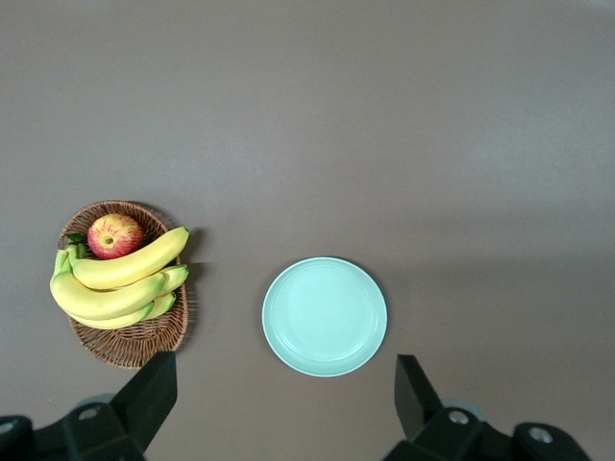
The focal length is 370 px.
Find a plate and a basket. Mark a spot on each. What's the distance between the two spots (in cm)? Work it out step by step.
Plate: pixel (325, 316), depth ≈ 61.1 cm
Basket: pixel (131, 346), depth ≈ 63.1 cm
Difference in the image plane ≈ 33.5 cm
Depth difference = 63.1 − 61.1 = 2.0 cm
Straight-line distance = √(difference in the image plane² + depth difference²) = √(33.5² + 2.0²) = 33.6 cm
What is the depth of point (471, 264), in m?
0.593
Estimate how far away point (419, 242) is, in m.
0.593
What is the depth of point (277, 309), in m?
0.612
